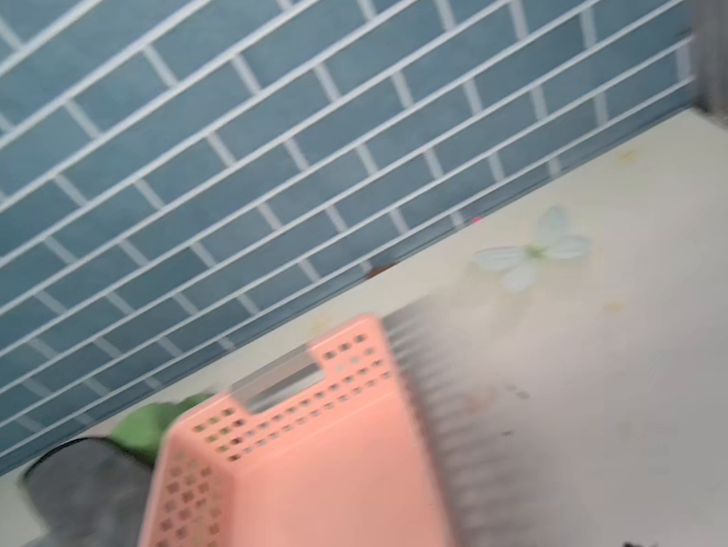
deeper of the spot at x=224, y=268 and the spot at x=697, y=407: spot at x=224, y=268
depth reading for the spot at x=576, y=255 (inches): 16.9
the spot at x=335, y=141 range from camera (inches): 19.6
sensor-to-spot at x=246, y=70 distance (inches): 18.0
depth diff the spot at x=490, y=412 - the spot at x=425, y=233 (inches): -8.2
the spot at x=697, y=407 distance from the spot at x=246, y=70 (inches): 17.8
